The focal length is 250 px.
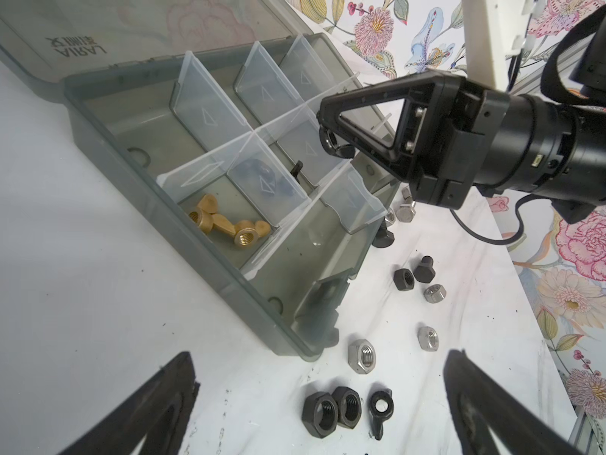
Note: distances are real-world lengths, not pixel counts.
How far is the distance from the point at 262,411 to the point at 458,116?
21.6cm

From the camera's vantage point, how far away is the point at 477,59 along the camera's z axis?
141 mm

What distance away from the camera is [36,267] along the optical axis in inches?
5.60

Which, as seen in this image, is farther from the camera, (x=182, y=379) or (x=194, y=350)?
(x=194, y=350)

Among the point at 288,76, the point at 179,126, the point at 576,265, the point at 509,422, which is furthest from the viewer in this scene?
the point at 576,265

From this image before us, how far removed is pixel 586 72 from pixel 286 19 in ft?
1.04

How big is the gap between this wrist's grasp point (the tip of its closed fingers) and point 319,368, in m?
0.13

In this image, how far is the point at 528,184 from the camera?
0.522 ft

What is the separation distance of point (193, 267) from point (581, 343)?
0.86m

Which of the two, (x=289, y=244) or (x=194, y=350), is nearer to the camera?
(x=194, y=350)

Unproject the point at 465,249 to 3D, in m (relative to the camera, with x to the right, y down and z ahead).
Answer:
(0.311, 0.039, 0.465)

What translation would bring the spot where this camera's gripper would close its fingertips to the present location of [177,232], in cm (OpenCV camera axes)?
(-7.8, -4.6, 5.8)

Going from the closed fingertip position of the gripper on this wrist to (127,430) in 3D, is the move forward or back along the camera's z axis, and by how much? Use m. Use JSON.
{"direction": "back", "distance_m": 0.027}

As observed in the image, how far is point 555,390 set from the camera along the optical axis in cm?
48.7

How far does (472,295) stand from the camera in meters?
0.42

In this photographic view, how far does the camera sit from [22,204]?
0.15 metres

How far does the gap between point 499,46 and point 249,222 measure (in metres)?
0.19

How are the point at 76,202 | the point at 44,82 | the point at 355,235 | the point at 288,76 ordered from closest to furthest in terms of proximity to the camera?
1. the point at 44,82
2. the point at 76,202
3. the point at 355,235
4. the point at 288,76

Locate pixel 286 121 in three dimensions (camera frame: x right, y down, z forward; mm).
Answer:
(-14, -87, 223)

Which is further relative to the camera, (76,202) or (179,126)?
(179,126)

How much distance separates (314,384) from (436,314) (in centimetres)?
21.6

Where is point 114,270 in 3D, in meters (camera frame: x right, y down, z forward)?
(-0.110, 0.023, 0.159)

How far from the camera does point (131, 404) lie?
74mm

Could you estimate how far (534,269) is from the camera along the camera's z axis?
2.069ft

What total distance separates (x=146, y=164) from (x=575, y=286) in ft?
2.89

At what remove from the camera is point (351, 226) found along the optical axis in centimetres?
27.8

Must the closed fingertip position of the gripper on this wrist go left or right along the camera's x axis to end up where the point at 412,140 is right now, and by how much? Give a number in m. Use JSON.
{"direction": "right", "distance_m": 0.069}
